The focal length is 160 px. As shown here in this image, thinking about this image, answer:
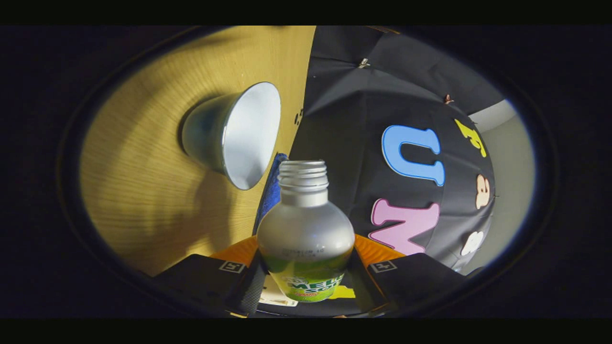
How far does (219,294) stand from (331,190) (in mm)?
584

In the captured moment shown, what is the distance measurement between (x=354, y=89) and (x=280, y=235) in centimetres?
77.8

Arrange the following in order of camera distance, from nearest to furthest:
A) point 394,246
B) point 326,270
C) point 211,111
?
1. point 211,111
2. point 326,270
3. point 394,246

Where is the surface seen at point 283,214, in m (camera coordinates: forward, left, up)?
(0.095, 0.012, -0.019)

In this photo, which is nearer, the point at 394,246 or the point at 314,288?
the point at 314,288

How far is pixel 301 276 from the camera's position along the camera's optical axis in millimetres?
90

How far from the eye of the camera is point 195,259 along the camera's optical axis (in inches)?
2.84

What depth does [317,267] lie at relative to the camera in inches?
3.42

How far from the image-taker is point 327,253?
8.6cm

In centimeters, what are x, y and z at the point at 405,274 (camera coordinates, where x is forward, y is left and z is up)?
(5.9, -5.7, -5.5)

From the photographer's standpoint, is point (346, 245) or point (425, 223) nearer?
point (346, 245)

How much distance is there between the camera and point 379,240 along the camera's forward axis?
1.557 feet

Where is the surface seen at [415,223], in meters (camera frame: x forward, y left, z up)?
(0.461, -0.421, -0.156)

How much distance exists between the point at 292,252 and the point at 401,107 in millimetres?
819

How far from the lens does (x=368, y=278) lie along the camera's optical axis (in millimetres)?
69

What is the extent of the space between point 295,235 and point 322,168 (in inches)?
1.85

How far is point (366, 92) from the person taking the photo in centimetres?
57.2

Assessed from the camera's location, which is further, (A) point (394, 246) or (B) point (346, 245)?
(A) point (394, 246)

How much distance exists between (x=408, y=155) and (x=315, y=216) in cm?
67.3

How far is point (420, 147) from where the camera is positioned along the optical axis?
0.543 meters

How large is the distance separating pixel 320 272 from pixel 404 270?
5.5cm

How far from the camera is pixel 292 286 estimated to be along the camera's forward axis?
99mm

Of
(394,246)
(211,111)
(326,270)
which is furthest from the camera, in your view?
(394,246)
